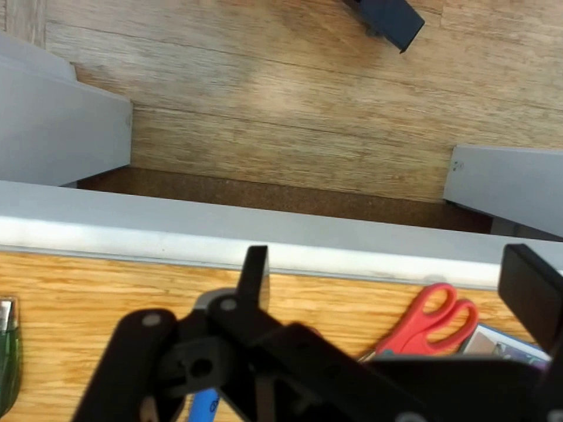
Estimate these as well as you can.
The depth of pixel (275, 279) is 28cm.
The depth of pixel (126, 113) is 93cm.
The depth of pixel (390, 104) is 102cm.
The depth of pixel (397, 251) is 30cm.
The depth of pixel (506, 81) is 103cm.
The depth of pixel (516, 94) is 104cm.
